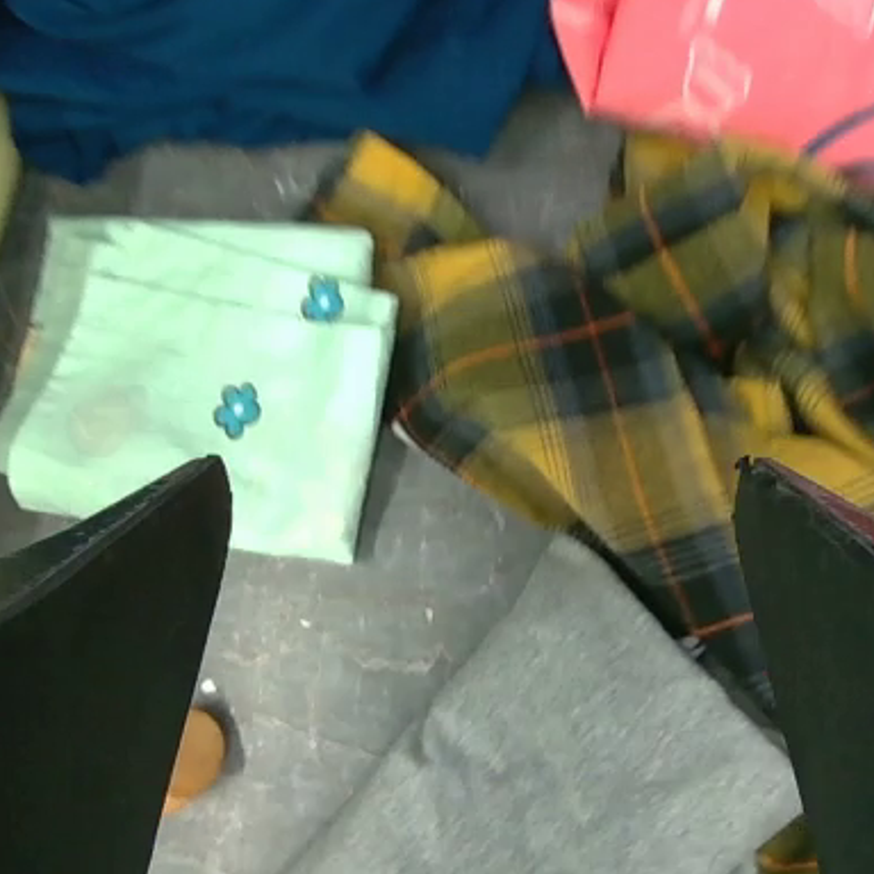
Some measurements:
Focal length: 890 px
Question: If someone blew on the plaid shirt at (740,315) from the side facing the middle of the photo, which way would it drift in the image, left or right?
[1] left [2] right
Answer: 2

Question: Splitting the image down the middle, would the left piece hold less or more of the plaid shirt at (740,315) than the right piece?
[1] less [2] more
Answer: 1

